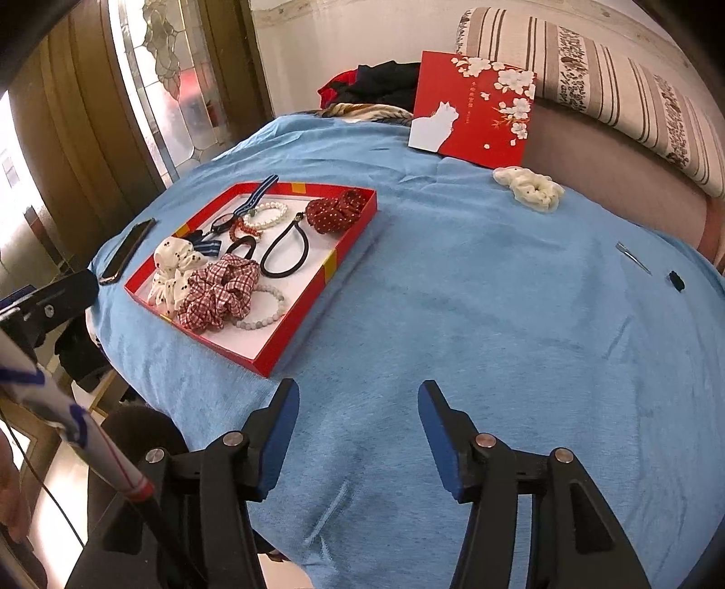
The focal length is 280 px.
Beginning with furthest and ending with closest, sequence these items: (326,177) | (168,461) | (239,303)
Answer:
(326,177) > (239,303) > (168,461)

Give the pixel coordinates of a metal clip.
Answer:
(631,256)

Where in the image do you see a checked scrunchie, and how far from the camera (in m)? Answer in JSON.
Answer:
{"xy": [220, 290], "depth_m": 0.229}

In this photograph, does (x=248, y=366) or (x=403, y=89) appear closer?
(x=248, y=366)

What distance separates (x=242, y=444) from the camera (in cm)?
7.1

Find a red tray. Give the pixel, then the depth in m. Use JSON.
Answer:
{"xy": [317, 290], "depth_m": 0.263}

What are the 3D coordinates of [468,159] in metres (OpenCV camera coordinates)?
(0.215, -0.298, 0.454)

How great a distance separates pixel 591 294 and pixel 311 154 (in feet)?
1.85

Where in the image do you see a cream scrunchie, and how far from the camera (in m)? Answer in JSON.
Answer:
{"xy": [530, 188], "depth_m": 0.347}

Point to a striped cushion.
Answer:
(612, 86)

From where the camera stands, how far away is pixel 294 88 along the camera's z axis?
36.04 inches

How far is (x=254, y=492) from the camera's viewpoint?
6.0 centimetres

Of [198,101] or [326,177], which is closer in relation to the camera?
[326,177]

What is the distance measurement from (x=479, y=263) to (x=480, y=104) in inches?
14.34

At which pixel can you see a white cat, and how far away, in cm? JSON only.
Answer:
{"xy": [436, 131], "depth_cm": 45.5}

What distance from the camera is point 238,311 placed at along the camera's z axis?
0.802 feet

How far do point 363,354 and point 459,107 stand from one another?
50.1 cm

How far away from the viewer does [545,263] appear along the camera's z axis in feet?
0.92

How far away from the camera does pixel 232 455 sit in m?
0.07

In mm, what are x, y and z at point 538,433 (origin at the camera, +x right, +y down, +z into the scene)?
(141, 95, 169)

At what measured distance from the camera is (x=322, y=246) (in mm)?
311

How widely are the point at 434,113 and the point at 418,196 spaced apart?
0.24m

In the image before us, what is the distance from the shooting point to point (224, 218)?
0.36 metres
